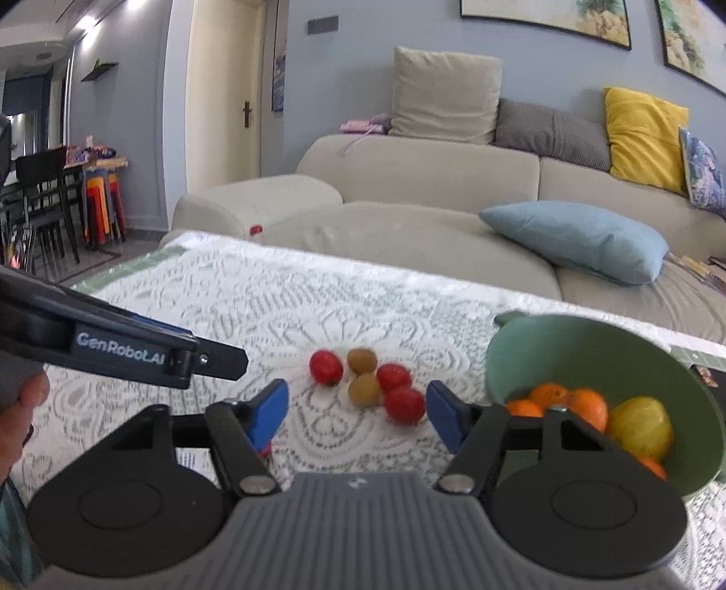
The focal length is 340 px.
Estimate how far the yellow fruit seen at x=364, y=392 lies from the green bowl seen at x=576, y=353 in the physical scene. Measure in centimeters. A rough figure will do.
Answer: 19cm
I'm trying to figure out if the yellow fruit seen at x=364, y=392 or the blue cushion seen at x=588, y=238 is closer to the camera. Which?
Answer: The yellow fruit
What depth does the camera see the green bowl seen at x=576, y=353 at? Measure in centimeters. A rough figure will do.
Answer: 25cm
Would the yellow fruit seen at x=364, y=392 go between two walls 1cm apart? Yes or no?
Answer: No
